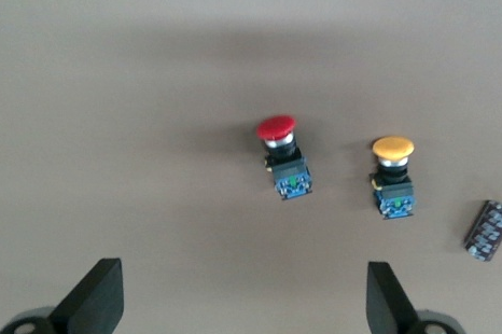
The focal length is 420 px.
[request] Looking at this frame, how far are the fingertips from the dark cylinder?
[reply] 374 millimetres.
